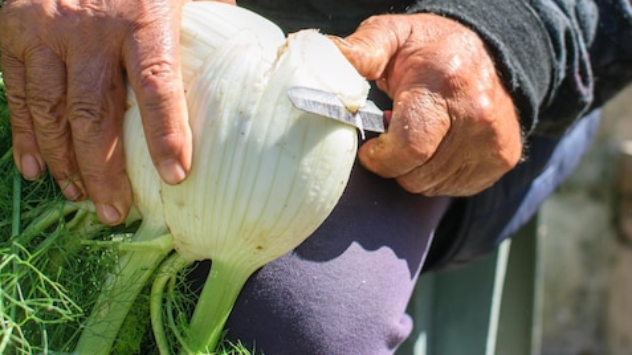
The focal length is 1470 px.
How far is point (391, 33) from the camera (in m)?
0.800
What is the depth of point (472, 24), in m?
0.823
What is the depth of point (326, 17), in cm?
90.9
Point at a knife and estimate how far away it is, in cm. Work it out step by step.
Location: (337, 109)
Opposite edges: (288, 93), (384, 123)
Apparent size = √((384 - 288)² + (123 - 93)²) = 101 px
True size ≈ 5.0 cm
Distance = focal length · true size / apparent size = 1470 · 5.0 / 101 = 72.8 cm
